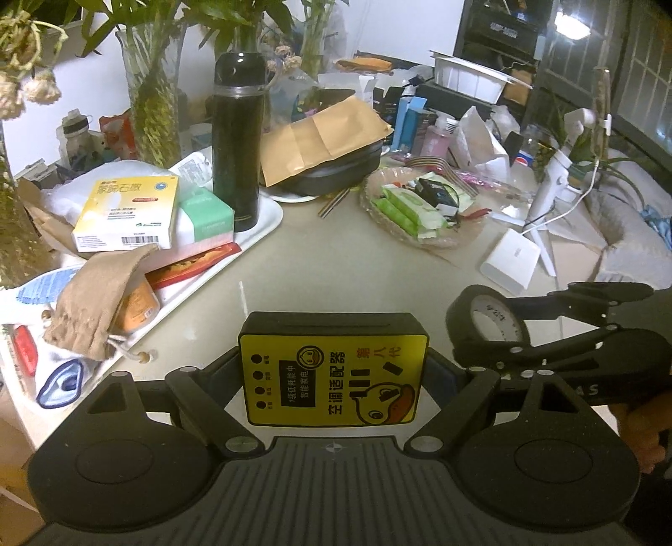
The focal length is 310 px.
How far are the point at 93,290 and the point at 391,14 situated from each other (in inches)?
59.03

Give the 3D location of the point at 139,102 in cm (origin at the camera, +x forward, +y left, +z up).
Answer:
(31.1, 26.2, 24.1)

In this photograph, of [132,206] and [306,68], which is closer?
[132,206]

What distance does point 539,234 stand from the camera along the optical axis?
20.29 inches

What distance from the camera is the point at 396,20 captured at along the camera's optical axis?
1009mm

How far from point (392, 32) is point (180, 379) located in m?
1.528

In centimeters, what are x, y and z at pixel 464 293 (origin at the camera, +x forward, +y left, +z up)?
(21.3, -9.5, -1.0)

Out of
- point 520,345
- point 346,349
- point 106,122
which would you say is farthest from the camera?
point 106,122

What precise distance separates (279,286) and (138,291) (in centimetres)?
16.3

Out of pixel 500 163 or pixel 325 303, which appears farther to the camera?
pixel 500 163

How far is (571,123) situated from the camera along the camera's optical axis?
407 millimetres

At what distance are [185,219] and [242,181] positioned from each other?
0.301 ft

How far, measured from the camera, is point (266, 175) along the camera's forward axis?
429 millimetres

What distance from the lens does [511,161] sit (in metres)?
0.905

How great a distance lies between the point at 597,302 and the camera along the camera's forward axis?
162 mm

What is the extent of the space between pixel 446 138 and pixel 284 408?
2.331 ft

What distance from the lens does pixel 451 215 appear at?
1.648 ft

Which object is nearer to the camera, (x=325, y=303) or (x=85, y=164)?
(x=325, y=303)

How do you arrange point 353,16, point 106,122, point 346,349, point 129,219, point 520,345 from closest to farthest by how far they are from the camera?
point 346,349 → point 520,345 → point 129,219 → point 106,122 → point 353,16

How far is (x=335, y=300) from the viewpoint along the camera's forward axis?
360 mm

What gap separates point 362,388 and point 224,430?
0.078 meters

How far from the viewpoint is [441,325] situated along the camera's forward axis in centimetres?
35.2

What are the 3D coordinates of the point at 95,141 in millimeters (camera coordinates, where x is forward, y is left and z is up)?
(520, 559, 326)
